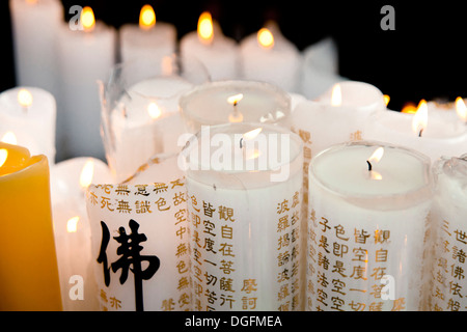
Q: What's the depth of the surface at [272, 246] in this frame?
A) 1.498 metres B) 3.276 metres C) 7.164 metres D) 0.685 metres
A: D)
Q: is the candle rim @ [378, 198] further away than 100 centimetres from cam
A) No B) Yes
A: A)
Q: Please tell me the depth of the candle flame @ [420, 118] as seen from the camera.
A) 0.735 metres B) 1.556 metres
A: A)
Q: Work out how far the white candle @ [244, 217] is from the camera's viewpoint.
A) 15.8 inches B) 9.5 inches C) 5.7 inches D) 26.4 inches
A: D)
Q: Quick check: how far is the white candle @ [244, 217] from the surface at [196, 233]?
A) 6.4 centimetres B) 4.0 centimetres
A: B)
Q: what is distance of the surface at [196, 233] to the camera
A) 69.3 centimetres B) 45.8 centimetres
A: A)
